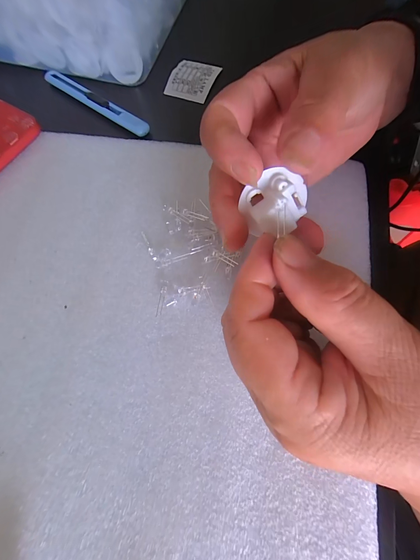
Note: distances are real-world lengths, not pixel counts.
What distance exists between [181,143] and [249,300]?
17.5 cm

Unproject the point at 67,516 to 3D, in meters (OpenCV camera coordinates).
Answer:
(-0.076, 0.126, 0.134)

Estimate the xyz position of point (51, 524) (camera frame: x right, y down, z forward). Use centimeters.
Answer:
(-8.4, 13.0, 13.2)

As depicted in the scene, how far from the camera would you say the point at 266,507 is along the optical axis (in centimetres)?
13.1

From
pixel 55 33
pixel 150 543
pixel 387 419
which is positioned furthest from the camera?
pixel 55 33

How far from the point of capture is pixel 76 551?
12.9 cm

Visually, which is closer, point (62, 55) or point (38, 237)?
point (38, 237)

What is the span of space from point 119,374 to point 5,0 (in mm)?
316

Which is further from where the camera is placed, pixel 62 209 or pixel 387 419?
pixel 62 209

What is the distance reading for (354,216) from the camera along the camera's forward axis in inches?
7.23

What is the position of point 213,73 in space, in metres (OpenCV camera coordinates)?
(0.003, -0.206, 0.249)

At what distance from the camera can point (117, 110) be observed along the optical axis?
0.758 ft

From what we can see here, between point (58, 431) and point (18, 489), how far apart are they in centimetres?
3.4

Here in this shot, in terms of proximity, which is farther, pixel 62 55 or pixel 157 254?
pixel 62 55

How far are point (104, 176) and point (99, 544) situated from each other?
9.32 inches

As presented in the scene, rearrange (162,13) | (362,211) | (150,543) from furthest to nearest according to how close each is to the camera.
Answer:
(162,13) > (362,211) > (150,543)

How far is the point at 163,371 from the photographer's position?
0.510ft

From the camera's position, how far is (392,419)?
0.077 metres

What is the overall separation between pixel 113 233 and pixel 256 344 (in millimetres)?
146

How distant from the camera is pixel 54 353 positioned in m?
0.161

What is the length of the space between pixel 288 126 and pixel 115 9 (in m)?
0.201

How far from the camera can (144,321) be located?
0.544 feet

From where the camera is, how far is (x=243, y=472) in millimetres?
137
